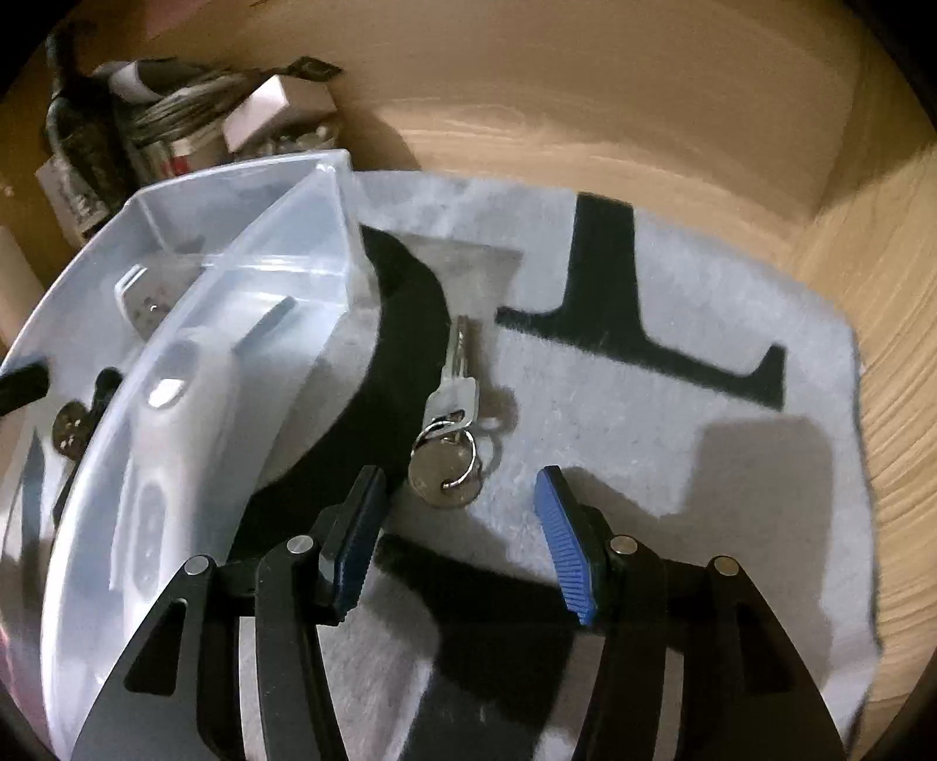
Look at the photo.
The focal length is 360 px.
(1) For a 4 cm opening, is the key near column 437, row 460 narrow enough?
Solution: Yes.
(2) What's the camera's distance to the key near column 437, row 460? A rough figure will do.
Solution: 12 cm.
